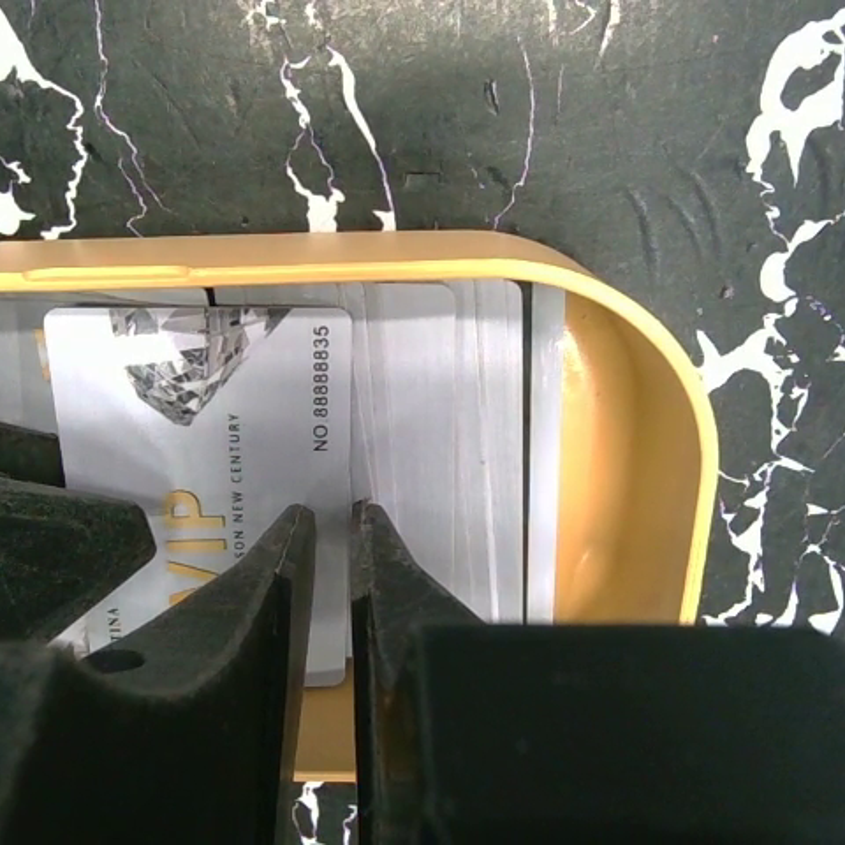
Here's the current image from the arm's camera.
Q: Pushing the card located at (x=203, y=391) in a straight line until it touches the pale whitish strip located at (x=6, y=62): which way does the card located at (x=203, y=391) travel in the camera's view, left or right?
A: left
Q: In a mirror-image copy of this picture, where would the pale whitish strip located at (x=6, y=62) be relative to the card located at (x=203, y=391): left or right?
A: right
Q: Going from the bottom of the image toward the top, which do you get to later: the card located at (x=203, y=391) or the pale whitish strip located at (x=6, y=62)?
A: the pale whitish strip
